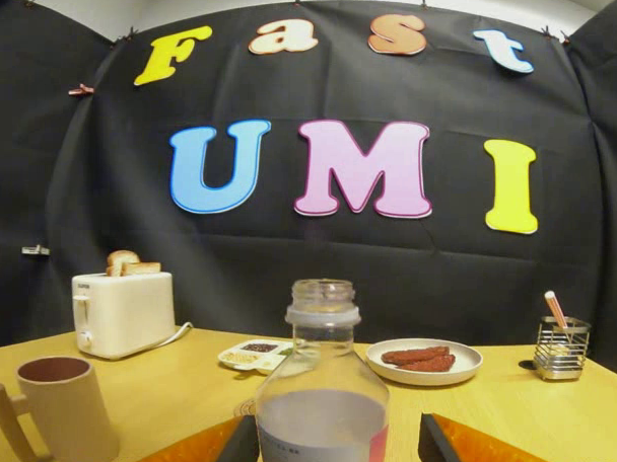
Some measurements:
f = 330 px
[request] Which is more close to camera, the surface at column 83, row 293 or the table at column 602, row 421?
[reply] the table at column 602, row 421
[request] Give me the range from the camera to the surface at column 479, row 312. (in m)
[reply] roughly 0.718 m
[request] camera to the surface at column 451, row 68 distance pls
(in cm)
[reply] roughly 83.8 cm
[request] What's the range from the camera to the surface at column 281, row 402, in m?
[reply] roughly 0.116 m
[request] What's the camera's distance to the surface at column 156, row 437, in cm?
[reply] roughly 24.6 cm
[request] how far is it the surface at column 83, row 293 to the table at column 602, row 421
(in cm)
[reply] roughly 82.4 cm
